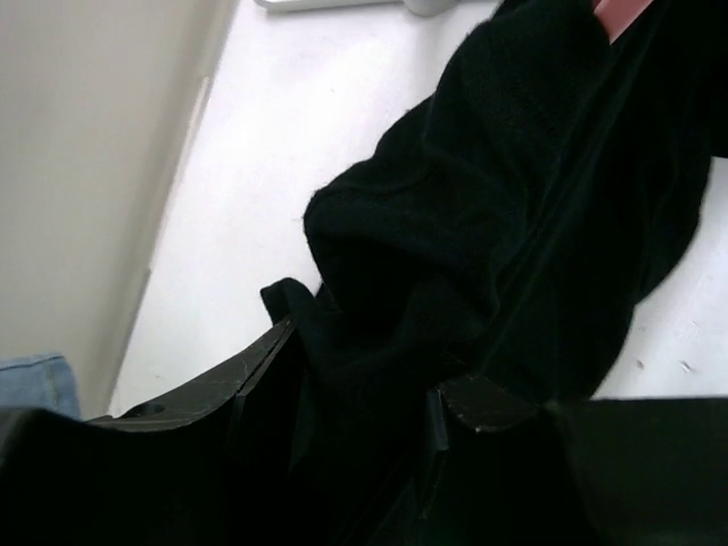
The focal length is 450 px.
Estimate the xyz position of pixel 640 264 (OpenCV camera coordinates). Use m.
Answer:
(0.182, -0.010, 0.294)

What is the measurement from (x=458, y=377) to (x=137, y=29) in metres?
0.517

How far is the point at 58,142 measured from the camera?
1.400 feet

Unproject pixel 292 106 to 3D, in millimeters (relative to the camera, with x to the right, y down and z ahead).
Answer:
(-75, -175, 450)

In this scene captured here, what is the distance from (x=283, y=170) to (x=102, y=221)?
222 mm

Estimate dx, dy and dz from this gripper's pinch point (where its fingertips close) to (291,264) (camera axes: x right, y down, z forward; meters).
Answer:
(-0.069, -0.031, 0.291)

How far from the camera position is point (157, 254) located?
532 mm

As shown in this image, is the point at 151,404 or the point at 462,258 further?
the point at 462,258

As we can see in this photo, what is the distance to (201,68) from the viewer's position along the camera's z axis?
20.35 inches

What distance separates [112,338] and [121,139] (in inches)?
9.71

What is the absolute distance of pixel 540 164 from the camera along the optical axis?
12.9 cm

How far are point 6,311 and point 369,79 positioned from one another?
0.427 m

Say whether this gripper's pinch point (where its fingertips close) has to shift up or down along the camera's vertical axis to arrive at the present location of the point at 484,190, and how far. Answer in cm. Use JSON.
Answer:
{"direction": "up", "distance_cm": 4.1}

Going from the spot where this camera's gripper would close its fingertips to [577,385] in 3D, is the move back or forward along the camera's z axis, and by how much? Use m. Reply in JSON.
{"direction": "forward", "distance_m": 0.148}

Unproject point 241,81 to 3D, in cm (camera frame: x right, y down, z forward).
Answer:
(-13.7, -21.6, 48.3)

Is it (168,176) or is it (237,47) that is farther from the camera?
(168,176)

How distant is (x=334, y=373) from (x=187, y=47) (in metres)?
0.522

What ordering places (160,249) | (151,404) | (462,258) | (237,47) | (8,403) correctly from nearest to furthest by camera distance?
(151,404) → (462,258) → (8,403) → (237,47) → (160,249)

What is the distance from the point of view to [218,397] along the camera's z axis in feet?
0.268

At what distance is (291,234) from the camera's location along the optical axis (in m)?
0.442

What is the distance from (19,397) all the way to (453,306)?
0.712 ft

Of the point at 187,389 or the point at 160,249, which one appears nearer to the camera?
the point at 187,389

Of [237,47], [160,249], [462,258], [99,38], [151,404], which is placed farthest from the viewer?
[160,249]

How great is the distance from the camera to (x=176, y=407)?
7.6cm

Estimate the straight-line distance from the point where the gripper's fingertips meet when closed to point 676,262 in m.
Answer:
0.256

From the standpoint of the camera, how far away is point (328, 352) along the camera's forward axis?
4.87 inches

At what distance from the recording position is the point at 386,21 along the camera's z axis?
1.333 ft
